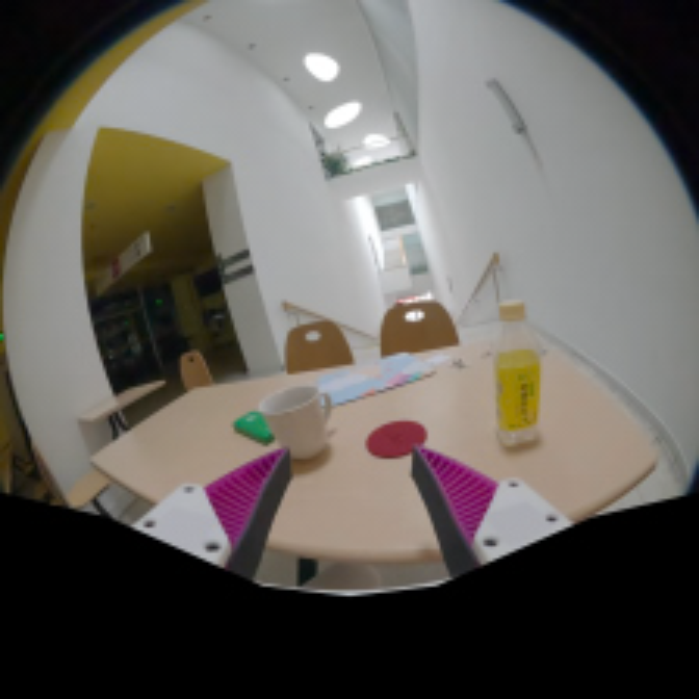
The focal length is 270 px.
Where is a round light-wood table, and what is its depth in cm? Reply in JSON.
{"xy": [463, 441], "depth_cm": 32.6}
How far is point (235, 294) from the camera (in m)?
3.803
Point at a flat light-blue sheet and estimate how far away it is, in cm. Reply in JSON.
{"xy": [376, 388], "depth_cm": 57.8}
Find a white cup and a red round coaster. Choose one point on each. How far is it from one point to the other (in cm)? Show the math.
White cup: at (298, 419), depth ≈ 35.6 cm
Red round coaster: at (397, 441), depth ≈ 37.1 cm
Difference across the image ≈ 14.3 cm
Depth difference = 37.1 − 35.6 = 1.5 cm
Total distance = √(difference across the image² + depth difference²) = √(14.3² + 1.5²) = 14.4 cm
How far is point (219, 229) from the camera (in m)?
3.449
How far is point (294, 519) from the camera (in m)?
0.263
